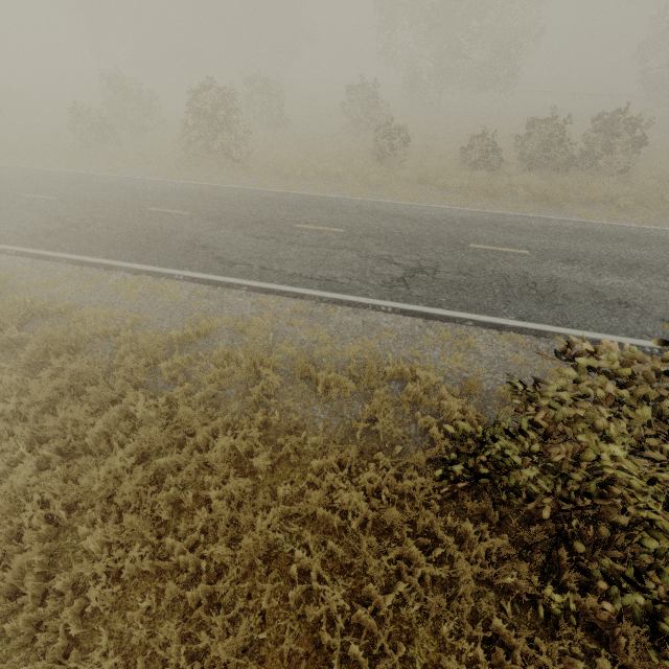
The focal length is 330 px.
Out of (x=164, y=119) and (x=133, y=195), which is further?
(x=164, y=119)

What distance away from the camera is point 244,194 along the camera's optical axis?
555 inches

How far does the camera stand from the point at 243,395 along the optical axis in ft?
21.2

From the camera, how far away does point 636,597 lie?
9.45 ft

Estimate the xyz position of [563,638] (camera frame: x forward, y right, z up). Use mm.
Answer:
(3980, 2730, -3614)

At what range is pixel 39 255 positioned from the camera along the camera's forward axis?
33.4 feet

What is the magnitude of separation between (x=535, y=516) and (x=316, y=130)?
88.3 feet

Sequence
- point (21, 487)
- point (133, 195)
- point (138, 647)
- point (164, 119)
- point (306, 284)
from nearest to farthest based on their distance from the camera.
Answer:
point (138, 647)
point (21, 487)
point (306, 284)
point (133, 195)
point (164, 119)

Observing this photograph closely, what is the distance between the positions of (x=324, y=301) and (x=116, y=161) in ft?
56.6

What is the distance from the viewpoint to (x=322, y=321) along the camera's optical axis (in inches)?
320

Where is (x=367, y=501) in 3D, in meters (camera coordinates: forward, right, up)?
(5.14, 0.51, -2.56)

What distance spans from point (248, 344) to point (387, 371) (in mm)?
3134

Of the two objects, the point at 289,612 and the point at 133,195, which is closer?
the point at 289,612

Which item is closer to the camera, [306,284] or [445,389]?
[445,389]

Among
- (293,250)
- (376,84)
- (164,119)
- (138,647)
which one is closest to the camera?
(138,647)

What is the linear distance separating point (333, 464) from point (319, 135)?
23399 millimetres

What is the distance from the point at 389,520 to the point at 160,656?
10.2 feet

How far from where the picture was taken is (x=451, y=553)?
4.59 m

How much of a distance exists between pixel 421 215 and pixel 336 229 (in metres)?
3.52

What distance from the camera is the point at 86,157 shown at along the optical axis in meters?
19.0

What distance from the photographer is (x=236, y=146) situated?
56.4 ft
